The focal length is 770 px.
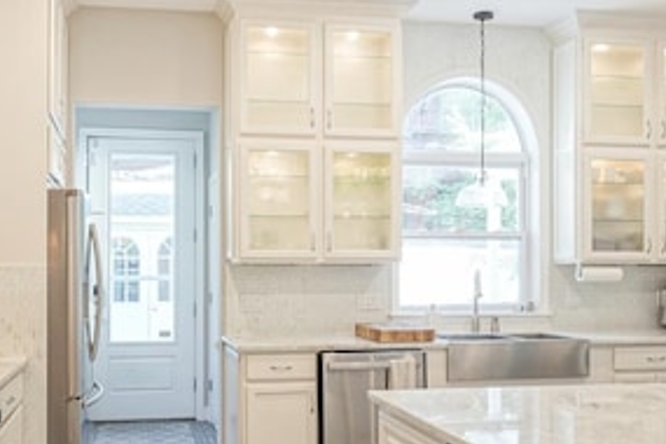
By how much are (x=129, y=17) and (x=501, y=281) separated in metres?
3.02

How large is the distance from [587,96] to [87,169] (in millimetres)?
3789

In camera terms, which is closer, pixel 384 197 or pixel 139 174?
pixel 384 197

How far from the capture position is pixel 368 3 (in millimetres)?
4715

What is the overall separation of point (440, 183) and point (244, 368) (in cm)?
200

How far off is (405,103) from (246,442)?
245 centimetres

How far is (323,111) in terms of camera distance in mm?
4683

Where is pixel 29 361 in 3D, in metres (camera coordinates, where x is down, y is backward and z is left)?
(0.67, -3.61, 1.47)

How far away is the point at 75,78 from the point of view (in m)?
4.69

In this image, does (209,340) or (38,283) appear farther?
(209,340)

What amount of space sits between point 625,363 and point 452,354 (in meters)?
1.12

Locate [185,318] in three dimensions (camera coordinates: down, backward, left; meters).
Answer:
(0.82, -6.39, 1.25)

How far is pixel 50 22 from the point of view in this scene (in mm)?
3714

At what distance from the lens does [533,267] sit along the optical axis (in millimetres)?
5390

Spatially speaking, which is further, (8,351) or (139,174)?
(139,174)

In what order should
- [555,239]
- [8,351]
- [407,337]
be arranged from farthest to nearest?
1. [555,239]
2. [407,337]
3. [8,351]

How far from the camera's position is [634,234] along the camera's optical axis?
204 inches

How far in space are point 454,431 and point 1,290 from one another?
248 cm

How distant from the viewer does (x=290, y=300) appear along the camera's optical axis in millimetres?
4882

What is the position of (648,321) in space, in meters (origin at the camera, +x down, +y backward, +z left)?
(0.69, -5.45, -2.16)

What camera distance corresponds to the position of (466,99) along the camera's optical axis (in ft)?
17.9

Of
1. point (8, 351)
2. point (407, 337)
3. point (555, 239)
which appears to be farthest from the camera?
point (555, 239)

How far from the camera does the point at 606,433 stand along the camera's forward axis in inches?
81.3
